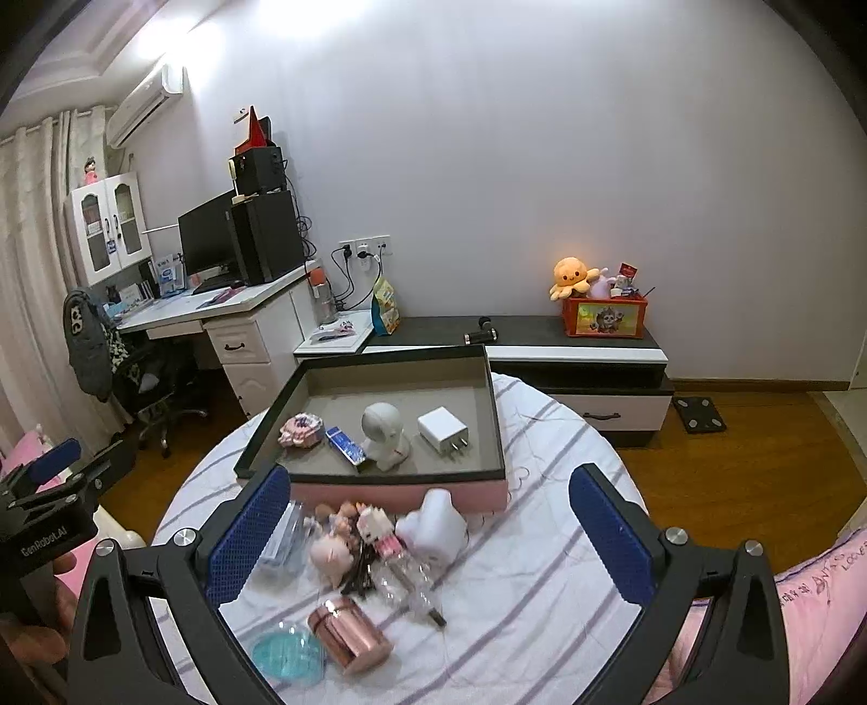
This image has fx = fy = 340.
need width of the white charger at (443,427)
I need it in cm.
5.8 cm

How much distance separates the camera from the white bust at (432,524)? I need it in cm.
24.9 cm

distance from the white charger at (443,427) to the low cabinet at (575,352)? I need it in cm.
89.4 cm

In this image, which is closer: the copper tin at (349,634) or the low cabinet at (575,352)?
The copper tin

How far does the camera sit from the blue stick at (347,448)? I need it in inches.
14.7 in

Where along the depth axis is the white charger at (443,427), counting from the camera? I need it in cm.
37.4 cm

